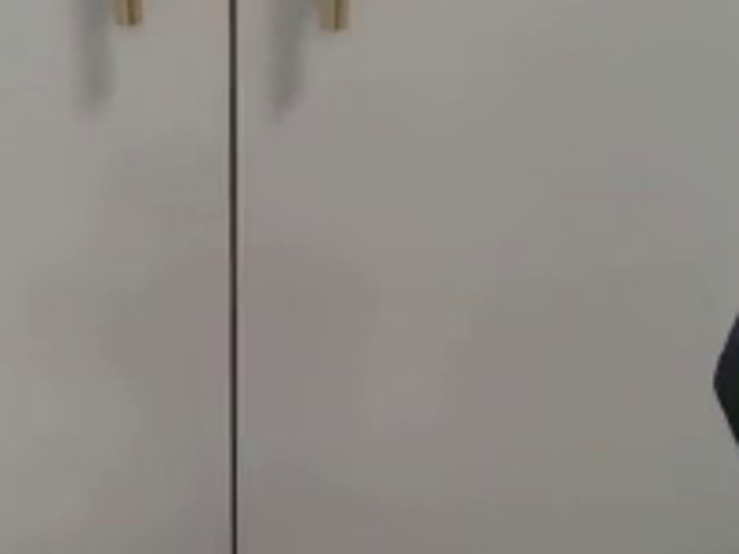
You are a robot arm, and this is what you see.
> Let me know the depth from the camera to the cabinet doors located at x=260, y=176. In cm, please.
53.3 centimeters from the camera.
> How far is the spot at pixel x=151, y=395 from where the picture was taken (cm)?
Close to 59.3 centimeters.
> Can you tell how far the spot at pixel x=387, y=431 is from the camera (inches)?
I'd estimate 24.2 inches.
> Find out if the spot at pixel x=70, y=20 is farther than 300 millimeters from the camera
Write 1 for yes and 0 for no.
1
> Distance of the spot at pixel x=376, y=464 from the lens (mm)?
That's 626 millimeters.
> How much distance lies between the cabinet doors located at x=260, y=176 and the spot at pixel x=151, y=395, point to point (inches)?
It comes to 5.3 inches.
